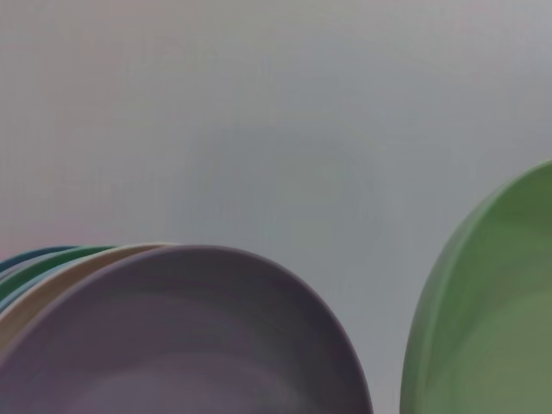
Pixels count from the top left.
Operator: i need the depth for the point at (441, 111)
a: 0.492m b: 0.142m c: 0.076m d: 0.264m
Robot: a: 0.492m
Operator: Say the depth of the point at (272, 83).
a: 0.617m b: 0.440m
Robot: b: 0.440m
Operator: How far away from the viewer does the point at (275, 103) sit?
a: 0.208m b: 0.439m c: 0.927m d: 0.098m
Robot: b: 0.439m
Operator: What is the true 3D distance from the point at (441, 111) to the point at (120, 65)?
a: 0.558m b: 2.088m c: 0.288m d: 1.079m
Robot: c: 0.288m
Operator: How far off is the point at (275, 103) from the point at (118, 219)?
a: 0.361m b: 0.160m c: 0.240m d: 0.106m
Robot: b: 0.160m
